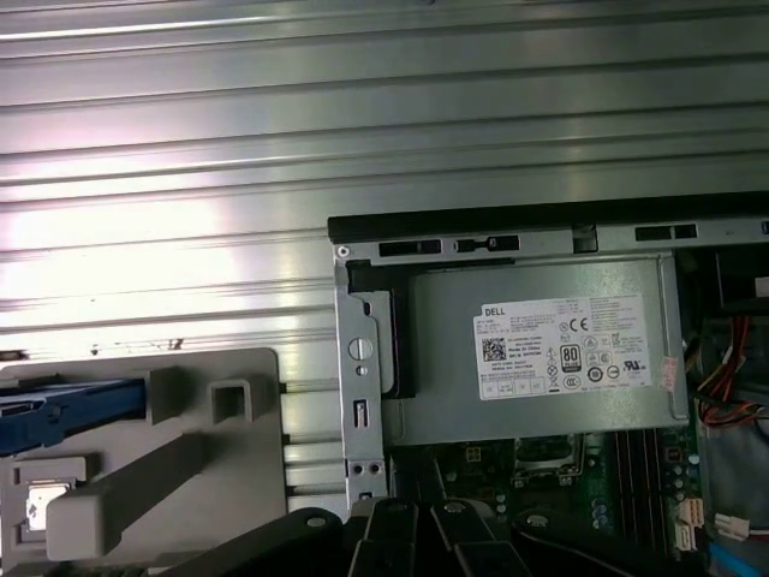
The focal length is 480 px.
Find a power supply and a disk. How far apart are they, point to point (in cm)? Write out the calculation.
Power supply: pixel (541, 349), depth ≈ 21.2 cm
Disk: pixel (66, 408), depth ≈ 24.9 cm
Difference in the image plane ≈ 24.1 cm
Depth difference = 24.9 - 21.2 = 3.7 cm
Distance = √(difference in the image plane² + depth difference²) = √(24.1² + 3.7²) = 24.4 cm
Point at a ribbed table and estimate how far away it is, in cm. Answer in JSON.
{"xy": [385, 120], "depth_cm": 38.1}
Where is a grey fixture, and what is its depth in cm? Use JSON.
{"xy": [182, 482], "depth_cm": 33.1}
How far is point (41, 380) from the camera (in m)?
0.345
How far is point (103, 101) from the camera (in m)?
0.383
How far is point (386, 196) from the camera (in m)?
0.378
